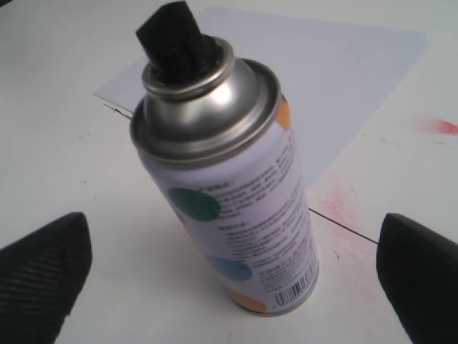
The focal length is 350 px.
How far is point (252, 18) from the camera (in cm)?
45.8
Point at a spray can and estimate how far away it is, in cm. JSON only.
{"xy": [212, 132], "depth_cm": 11.4}
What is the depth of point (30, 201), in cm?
32.9
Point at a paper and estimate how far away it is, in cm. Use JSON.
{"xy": [338, 71], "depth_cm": 34.1}
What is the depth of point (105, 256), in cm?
26.4
